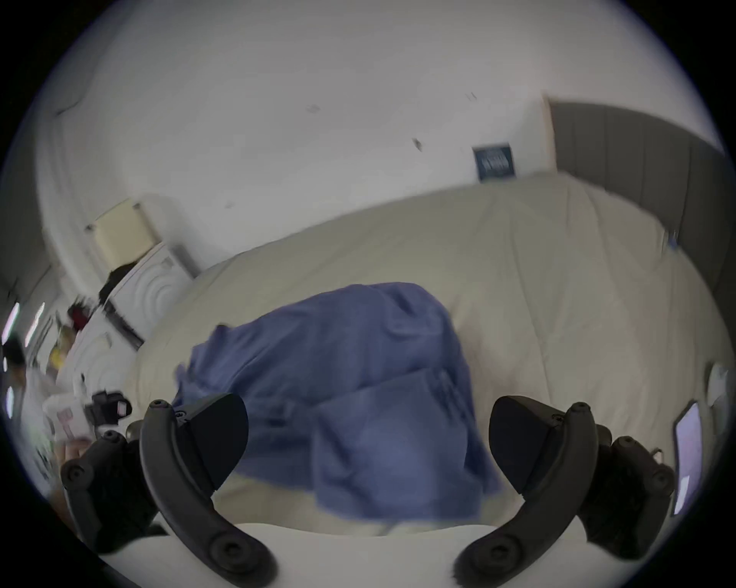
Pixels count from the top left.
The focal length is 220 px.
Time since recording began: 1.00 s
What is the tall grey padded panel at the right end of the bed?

A headboard

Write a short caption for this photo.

A gripper reaches towards a crumpled piece of blue clothing on a bed with a pale cover.

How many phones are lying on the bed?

There is one phone on the bed.

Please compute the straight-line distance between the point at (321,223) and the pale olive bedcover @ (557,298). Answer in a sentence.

The Euclidean distance from the point at (321,223) to the pale olive bedcover @ (557,298) measures 94.6 cm.

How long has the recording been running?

1.00 s

